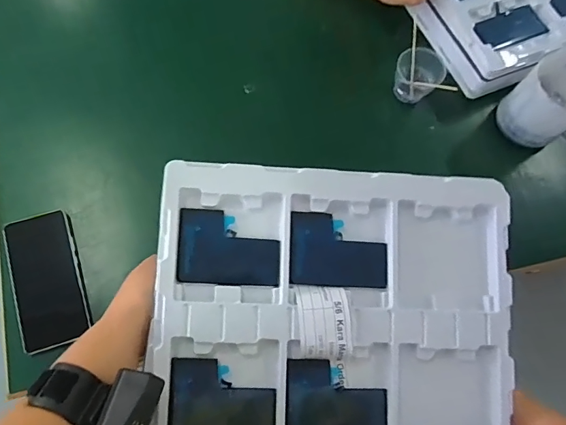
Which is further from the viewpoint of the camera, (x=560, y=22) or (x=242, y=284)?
(x=560, y=22)

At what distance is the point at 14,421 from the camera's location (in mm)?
260

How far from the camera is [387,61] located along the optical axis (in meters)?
0.681

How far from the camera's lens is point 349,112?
2.191 feet

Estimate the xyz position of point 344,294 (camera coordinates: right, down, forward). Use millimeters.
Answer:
(54, 74, 378)

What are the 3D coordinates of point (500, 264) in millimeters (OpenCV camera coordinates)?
(202, 50, 408)

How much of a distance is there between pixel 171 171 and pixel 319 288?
16.8cm

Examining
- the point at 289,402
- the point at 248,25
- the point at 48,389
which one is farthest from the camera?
the point at 248,25

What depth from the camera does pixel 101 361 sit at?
0.311m

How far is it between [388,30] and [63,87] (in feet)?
1.663

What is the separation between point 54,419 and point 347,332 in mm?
235

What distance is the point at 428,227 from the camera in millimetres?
415

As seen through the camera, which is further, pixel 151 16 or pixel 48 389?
pixel 151 16

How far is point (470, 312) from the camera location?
1.311 feet

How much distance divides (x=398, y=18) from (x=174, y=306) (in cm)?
57.8

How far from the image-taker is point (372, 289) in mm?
395

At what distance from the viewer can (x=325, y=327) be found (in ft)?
1.195

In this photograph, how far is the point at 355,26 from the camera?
0.716m

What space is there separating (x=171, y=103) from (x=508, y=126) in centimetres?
50.5

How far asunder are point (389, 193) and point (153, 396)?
0.884ft

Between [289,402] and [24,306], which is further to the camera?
[24,306]

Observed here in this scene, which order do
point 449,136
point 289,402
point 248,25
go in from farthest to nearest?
point 248,25 → point 449,136 → point 289,402

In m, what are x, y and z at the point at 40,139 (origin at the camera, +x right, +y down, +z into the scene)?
(-0.346, -0.103, 0.587)
